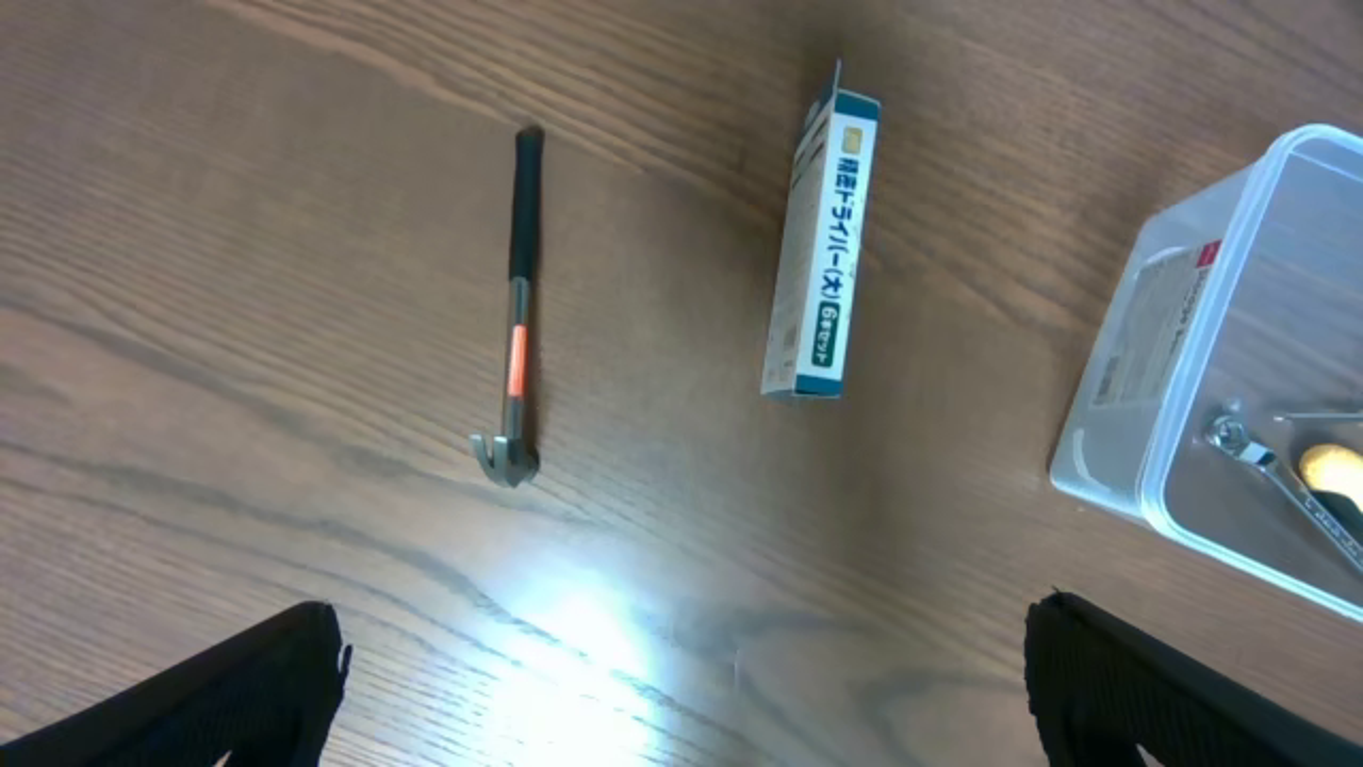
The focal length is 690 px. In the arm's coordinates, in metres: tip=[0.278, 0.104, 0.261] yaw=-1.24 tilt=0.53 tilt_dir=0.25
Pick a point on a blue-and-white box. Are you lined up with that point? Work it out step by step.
Blue-and-white box: pixel (825, 241)
Where the gripper would land: (661, 485)
Offset right in the image: about 0.070 m
Offset up in the image: about 0.110 m
Image right, in the arm's axes = (cos(yaw), sin(yaw)) = (cos(-1.24), sin(-1.24)) = (0.325, -0.946)
Image up, in the arm's axes = (-sin(yaw), cos(yaw)) = (0.946, 0.325)
Move = offset right * image right + offset up * image up = 0.070 * (0.325, -0.946) + 0.110 * (0.946, 0.325) = (0.127, -0.030) m
Target = tip + move = (0.278, 0.104) + (0.127, -0.030) = (0.405, 0.074) m
Distance to move = sqrt(0.127^2 + (-0.030)^2) = 0.130 m
Lined up (within 0.02 m)? 0.130 >= 0.02, so no
